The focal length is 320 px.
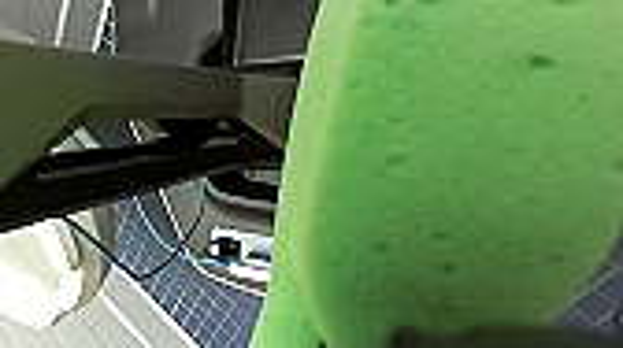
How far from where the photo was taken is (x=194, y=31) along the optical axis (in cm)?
47.3

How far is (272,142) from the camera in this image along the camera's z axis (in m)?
0.28

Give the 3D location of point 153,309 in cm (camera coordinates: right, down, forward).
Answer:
(-49.0, 43.7, 106.4)

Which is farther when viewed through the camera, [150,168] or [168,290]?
[168,290]

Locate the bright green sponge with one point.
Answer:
(446, 157)

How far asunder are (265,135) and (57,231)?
0.43m

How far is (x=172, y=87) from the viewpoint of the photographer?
0.18 meters

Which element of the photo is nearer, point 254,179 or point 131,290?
point 254,179

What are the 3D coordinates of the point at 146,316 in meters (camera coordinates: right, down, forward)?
(-0.506, 0.453, 1.045)

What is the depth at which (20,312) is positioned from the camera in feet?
1.98

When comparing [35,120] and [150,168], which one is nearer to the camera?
[35,120]

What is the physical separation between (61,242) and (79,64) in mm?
494

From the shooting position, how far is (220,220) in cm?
47.5

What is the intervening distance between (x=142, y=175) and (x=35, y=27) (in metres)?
1.03

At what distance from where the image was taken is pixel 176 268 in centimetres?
101.5

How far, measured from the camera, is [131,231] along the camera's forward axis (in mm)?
1070

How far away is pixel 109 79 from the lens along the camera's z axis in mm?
148

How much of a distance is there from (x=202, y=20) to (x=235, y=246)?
12.97 inches
